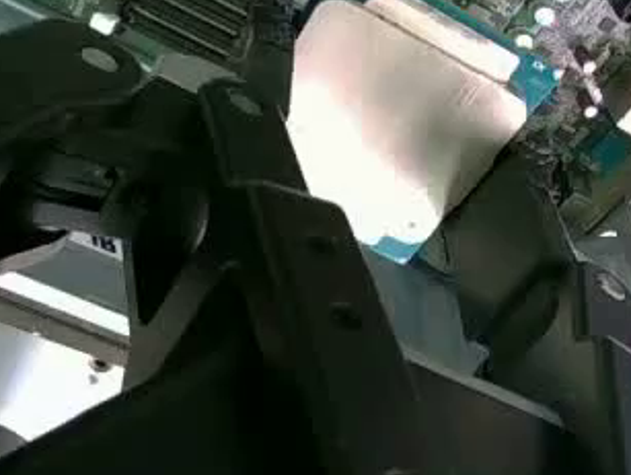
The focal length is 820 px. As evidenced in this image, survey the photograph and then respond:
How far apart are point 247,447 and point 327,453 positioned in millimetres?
10

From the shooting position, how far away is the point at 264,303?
0.260 feet

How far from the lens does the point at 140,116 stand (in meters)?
0.104

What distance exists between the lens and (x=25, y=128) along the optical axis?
0.284 ft

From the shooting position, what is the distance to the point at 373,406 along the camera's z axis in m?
0.069

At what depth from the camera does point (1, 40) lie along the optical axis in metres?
0.096

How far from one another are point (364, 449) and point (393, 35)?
86 millimetres

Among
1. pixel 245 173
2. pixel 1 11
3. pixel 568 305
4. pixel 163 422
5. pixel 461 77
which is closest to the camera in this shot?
pixel 163 422

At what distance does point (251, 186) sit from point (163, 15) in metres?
0.256

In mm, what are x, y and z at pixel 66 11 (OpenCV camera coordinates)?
(-102, -93, 328)

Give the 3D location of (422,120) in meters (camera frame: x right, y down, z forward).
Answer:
(0.019, -0.021, 0.144)

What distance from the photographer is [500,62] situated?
0.139 m

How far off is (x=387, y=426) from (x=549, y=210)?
0.077 m

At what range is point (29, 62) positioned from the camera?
9.5cm

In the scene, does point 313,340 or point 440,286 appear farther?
point 440,286

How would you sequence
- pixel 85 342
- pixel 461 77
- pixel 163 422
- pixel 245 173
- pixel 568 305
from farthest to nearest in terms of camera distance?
pixel 85 342 > pixel 461 77 > pixel 568 305 > pixel 245 173 > pixel 163 422

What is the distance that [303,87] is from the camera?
0.141 metres

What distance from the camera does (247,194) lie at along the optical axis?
88mm

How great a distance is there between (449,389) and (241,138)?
0.039 metres

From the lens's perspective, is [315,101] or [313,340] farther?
[315,101]

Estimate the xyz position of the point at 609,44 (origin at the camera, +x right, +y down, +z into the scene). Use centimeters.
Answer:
(12.2, -8.0, 33.0)
